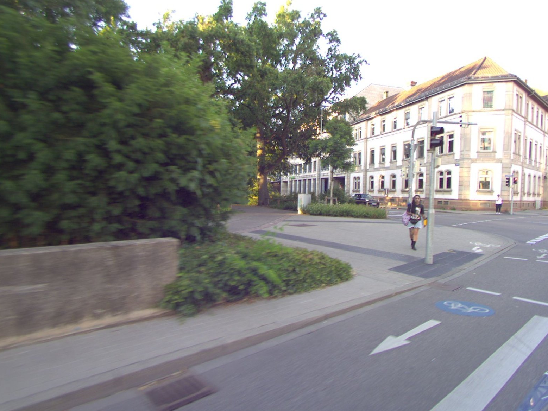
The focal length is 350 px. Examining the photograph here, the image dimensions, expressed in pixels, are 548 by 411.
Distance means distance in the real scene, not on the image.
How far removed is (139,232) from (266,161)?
30646 millimetres

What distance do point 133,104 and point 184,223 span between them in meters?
1.93

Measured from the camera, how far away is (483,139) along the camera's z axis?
131 feet

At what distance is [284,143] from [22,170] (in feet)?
96.5

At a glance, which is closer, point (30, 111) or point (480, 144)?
point (30, 111)

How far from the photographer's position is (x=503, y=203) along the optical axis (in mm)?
30689

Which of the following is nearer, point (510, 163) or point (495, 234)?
point (495, 234)

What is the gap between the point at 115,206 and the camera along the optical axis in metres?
4.52

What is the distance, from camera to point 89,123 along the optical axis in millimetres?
4131

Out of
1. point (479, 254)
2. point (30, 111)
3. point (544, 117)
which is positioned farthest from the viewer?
point (544, 117)

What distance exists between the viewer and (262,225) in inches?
551

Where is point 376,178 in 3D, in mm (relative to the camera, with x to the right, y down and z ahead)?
(14330, -3667, 48895)

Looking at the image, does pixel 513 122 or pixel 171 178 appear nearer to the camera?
pixel 171 178

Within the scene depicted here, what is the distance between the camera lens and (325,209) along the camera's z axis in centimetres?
2166

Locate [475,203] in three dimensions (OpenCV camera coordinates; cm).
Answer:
(1933, -15, 3347)

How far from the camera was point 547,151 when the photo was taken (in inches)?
1671

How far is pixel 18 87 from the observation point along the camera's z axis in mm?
4105

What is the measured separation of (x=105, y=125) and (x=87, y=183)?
2.43ft

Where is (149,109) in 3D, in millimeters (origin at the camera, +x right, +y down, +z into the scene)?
(-1690, -1248, 4724)

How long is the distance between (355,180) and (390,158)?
368 inches

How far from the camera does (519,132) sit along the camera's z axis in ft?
111

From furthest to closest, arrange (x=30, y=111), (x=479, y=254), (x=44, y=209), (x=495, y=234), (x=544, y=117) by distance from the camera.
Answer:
(x=544, y=117) > (x=495, y=234) > (x=479, y=254) > (x=44, y=209) > (x=30, y=111)

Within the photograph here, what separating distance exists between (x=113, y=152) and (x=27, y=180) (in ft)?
3.04
